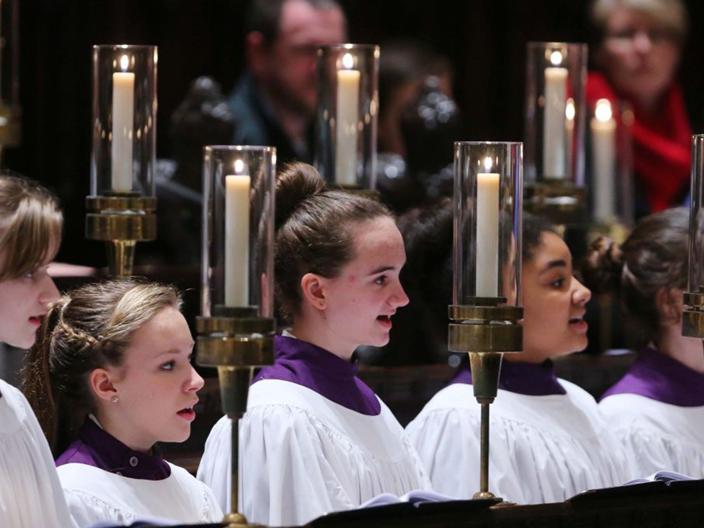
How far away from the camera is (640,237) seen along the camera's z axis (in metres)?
8.66

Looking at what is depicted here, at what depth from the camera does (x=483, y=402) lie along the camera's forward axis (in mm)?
6592

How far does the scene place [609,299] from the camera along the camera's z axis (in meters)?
10.8

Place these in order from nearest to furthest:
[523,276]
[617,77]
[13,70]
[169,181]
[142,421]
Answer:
[142,421] → [523,276] → [13,70] → [169,181] → [617,77]

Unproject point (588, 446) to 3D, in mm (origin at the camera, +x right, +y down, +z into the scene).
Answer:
(548, 421, 7965)

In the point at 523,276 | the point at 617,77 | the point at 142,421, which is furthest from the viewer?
the point at 617,77

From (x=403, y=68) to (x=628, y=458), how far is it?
17.5 ft

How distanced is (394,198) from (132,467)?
4711 mm

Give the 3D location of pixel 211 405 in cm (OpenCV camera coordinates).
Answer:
(-32, 33, 795)

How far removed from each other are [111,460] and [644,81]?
25.1 feet

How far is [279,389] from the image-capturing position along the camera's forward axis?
6.98 m

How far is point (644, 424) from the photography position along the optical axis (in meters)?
8.39

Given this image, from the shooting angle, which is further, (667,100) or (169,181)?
(667,100)

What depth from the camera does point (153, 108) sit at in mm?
7987

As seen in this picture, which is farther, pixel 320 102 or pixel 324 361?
pixel 320 102

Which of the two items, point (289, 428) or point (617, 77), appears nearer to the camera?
point (289, 428)

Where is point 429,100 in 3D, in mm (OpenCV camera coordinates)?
(288, -608, 12799)

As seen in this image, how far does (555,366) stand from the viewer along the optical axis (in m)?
9.61

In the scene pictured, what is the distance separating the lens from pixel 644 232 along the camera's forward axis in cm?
863

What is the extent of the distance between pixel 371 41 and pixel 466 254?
27.4ft

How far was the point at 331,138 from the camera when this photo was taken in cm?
896

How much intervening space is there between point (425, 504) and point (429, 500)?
0.27 feet

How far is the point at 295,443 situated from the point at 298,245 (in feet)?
1.79
